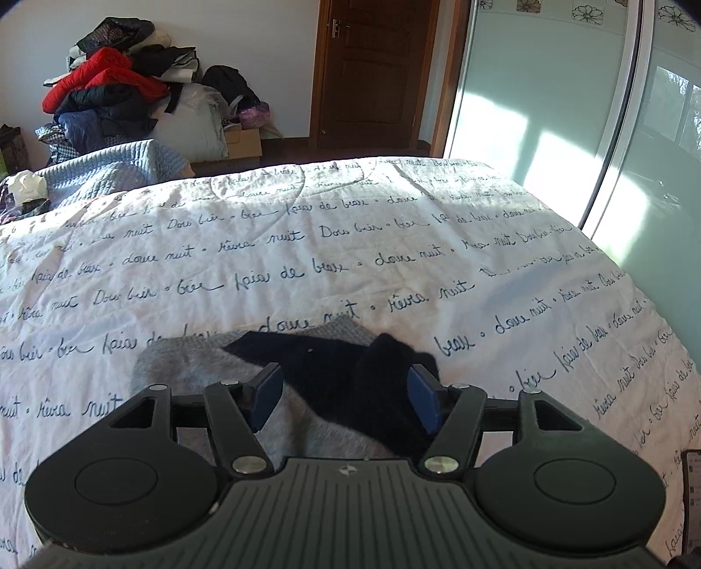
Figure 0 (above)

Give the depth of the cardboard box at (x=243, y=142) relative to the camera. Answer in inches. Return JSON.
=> {"value_in": 67.6}
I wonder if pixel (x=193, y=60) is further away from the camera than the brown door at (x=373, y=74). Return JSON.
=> {"value": false}
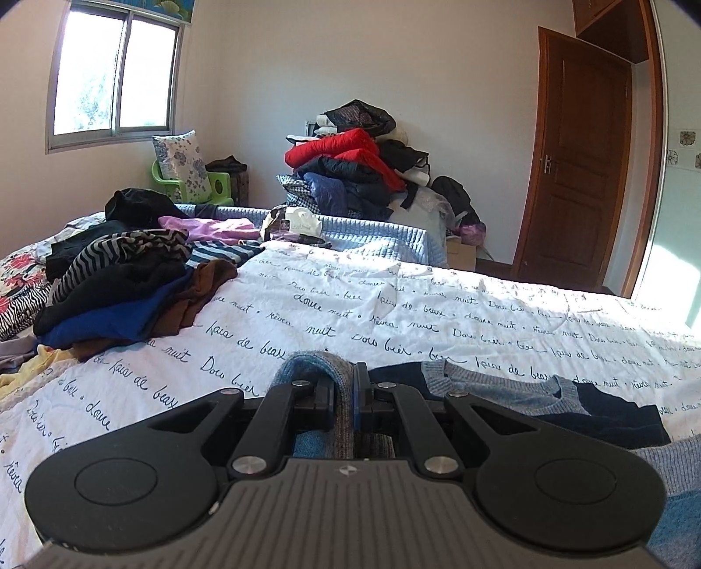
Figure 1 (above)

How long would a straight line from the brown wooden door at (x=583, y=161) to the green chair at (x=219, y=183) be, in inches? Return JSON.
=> {"value_in": 110.0}
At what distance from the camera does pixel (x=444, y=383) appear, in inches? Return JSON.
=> {"value_in": 13.6}
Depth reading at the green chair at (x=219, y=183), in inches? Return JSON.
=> {"value_in": 86.1}
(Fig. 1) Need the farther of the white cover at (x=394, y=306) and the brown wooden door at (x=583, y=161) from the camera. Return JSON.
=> {"value": "brown wooden door"}
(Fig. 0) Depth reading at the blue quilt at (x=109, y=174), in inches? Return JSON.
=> {"value_in": 23.1}
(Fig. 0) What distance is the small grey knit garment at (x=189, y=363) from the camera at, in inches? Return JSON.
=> {"value_in": 8.0}
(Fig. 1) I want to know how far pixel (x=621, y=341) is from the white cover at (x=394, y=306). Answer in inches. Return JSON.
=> {"value_in": 17.9}
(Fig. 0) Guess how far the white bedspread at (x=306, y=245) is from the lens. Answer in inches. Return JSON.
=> {"value_in": 14.7}
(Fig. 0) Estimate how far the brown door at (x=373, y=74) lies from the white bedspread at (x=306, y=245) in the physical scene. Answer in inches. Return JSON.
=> {"value_in": 88.5}
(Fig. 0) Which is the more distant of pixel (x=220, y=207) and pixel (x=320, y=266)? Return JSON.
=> {"value": "pixel (x=220, y=207)"}
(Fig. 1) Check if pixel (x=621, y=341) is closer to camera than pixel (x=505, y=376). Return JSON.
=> {"value": false}
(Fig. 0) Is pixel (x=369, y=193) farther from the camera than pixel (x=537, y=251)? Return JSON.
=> {"value": true}
